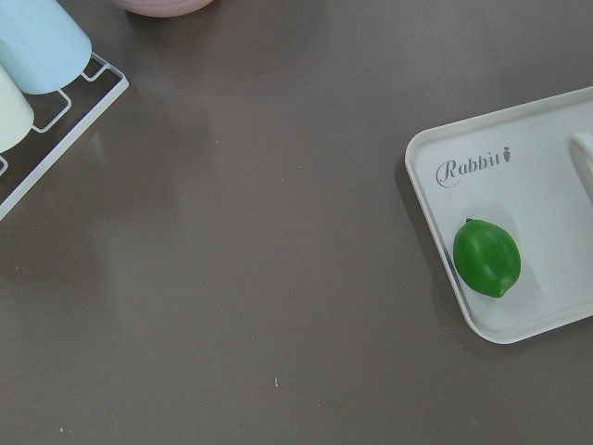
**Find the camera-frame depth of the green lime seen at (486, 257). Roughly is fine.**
Roughly 38 cm.

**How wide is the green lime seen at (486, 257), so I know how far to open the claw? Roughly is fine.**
Roughly 7 cm.

